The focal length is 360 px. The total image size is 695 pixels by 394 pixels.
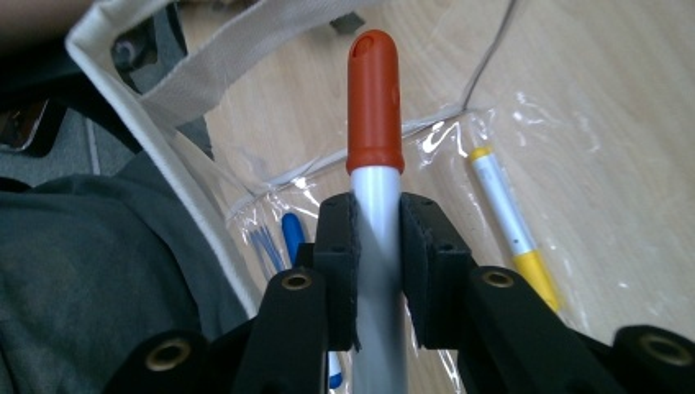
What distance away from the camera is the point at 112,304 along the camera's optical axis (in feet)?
0.86

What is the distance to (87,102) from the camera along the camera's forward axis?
1.356ft

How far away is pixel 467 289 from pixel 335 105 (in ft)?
0.88

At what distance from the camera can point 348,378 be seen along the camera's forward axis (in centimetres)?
26.4

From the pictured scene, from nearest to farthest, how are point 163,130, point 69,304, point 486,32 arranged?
point 163,130, point 69,304, point 486,32

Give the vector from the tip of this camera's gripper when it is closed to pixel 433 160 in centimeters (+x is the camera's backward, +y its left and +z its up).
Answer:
(-18.6, -6.4, 4.0)

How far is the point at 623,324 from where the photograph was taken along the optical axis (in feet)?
0.84

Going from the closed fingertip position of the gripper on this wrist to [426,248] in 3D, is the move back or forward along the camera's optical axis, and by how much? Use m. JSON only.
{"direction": "back", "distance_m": 0.033}

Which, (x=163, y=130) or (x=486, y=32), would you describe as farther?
(x=486, y=32)

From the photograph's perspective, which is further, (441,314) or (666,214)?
(666,214)

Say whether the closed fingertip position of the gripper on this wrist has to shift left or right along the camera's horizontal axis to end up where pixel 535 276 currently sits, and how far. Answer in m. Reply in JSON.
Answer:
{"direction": "right", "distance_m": 0.127}

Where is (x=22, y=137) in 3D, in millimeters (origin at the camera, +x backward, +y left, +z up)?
(-1030, 944, 178)

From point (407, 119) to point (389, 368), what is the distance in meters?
0.25

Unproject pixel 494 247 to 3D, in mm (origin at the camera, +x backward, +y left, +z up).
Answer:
(-277, -116, -38)

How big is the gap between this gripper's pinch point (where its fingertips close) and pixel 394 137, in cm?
3.0

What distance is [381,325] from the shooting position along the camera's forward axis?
95mm

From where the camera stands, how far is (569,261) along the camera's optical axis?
27.0 cm

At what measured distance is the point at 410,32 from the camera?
330 millimetres

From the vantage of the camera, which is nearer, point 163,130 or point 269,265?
point 163,130

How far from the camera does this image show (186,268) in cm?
30.6

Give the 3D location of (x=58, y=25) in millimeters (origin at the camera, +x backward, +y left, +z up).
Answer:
(-324, 264, 158)

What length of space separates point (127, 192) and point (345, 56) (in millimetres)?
251

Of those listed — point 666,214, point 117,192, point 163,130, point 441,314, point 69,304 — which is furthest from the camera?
point 117,192

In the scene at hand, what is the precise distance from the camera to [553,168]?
0.945 ft

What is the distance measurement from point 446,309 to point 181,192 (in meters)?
0.07

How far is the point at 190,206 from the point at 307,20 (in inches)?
4.79

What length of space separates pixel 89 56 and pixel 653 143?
0.37m
